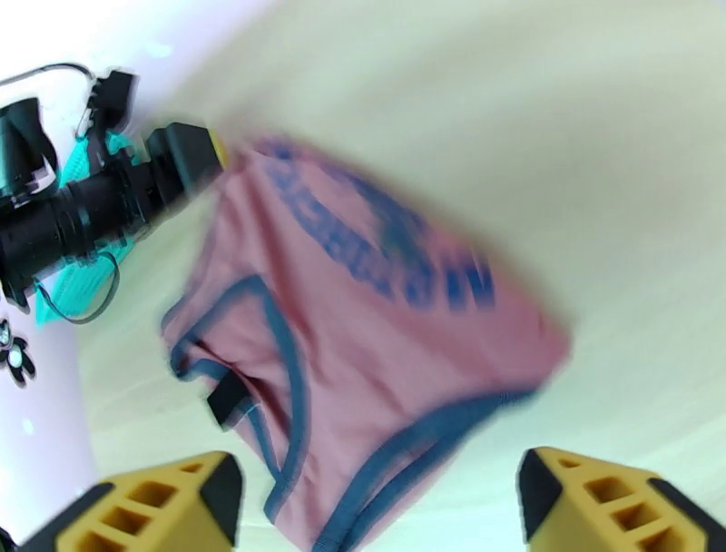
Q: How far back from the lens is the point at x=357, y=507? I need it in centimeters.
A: That's 22.7 cm.
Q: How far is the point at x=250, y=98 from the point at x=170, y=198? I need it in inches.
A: Estimated: 8.2 in.
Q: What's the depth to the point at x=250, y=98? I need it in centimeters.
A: 37.3 cm from the camera.
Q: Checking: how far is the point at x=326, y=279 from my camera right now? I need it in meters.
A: Roughly 0.267 m.
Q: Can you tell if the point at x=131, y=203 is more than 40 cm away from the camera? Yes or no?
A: No
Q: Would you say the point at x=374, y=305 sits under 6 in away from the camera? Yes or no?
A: No
